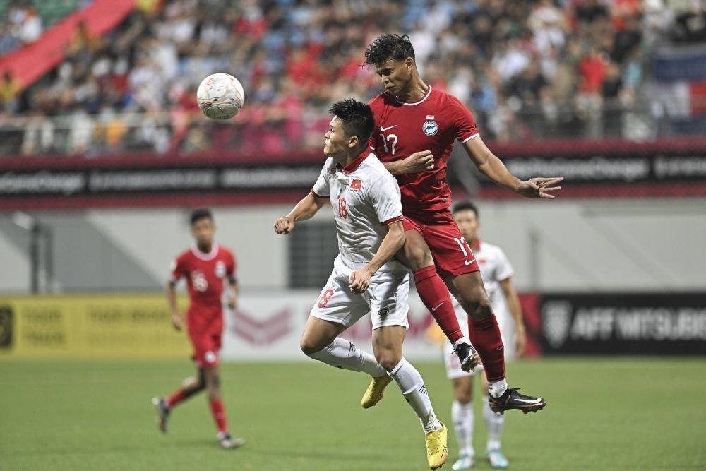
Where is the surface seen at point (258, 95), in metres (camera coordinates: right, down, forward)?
(-2.03, -3.00, 44.62)

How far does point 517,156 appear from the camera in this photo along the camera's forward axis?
140 ft

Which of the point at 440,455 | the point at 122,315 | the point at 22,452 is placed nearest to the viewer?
the point at 440,455

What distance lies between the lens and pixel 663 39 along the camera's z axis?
1581 inches

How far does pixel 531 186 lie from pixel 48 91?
35.6m

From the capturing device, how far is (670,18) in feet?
133

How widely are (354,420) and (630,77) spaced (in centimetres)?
1611

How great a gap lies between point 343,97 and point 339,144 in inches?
1019

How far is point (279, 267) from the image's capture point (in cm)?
4600

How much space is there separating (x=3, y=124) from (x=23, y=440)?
23202 millimetres

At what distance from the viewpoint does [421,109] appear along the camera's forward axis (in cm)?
1516

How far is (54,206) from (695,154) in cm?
1484

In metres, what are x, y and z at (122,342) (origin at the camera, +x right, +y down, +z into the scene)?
(-4.74, 2.21, 42.84)

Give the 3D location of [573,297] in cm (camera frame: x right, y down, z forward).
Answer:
(423, 119, 3991)

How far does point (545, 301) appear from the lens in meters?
40.1

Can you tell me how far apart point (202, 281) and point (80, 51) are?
92.8 feet

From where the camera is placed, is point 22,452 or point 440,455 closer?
point 440,455

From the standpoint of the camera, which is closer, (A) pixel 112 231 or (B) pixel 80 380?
(B) pixel 80 380

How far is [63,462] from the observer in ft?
63.5

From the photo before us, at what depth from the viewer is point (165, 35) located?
49.9 metres

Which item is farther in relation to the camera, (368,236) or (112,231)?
(112,231)

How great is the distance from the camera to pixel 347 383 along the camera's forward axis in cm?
3572

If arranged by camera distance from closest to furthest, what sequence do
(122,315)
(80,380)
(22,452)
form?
(22,452) < (80,380) < (122,315)
